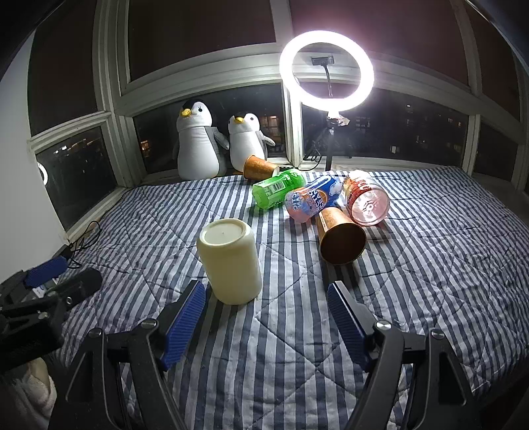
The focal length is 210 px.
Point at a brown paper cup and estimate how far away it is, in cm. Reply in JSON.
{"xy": [342, 239], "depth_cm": 31.7}
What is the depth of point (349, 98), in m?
0.467
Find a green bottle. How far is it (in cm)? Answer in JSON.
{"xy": [270, 192], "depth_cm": 43.8}
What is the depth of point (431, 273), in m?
0.253
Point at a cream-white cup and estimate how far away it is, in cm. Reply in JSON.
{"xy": [226, 242], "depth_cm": 22.5}
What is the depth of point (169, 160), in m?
0.800
